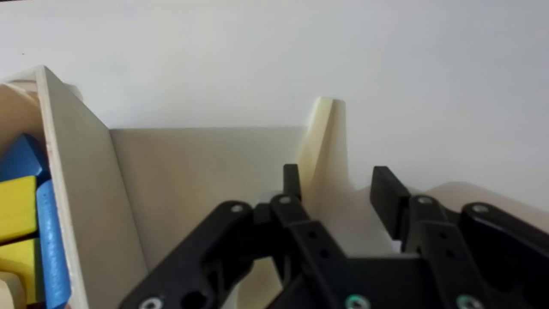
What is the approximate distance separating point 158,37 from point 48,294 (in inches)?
7.37

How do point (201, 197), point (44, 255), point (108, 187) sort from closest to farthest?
point (44, 255)
point (108, 187)
point (201, 197)

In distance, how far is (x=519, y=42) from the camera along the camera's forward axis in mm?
228

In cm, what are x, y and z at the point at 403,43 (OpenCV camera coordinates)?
(9.4, -8.3, 23.3)

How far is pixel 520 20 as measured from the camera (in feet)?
0.78

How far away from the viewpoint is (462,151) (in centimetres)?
19.3

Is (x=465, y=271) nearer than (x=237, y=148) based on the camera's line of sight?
Yes

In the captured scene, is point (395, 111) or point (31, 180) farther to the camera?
point (395, 111)

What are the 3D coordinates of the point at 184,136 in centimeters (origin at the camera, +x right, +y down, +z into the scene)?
(-6.0, -1.3, 20.6)

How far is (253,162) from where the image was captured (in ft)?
0.64

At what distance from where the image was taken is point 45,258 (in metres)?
0.14

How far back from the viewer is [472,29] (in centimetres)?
23.5

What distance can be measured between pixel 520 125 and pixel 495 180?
1.75 inches

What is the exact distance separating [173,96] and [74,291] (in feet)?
0.47

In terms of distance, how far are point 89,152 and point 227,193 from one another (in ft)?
0.25

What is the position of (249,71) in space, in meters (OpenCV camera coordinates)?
(-0.019, -0.061, 0.227)

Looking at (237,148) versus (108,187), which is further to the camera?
(237,148)

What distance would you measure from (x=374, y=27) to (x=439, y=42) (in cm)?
4.8

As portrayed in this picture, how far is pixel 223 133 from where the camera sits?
20.6 cm

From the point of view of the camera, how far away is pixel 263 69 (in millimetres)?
227

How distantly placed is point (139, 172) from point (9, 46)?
16.6 centimetres

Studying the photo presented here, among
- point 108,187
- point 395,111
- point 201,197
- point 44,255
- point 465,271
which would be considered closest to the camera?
point 465,271

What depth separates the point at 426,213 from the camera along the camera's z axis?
11.6cm
